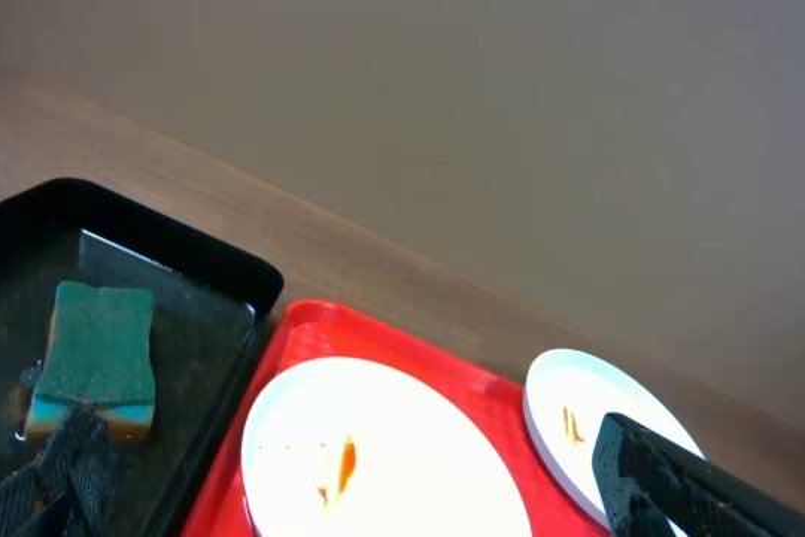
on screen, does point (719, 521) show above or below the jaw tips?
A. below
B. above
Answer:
A
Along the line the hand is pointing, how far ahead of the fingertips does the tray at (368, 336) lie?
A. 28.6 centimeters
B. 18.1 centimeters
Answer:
A
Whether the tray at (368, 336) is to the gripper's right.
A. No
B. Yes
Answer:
B
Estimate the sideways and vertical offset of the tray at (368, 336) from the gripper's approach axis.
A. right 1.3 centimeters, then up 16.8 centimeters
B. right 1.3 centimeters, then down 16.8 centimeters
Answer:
B
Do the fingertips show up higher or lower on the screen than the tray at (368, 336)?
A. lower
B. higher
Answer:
A
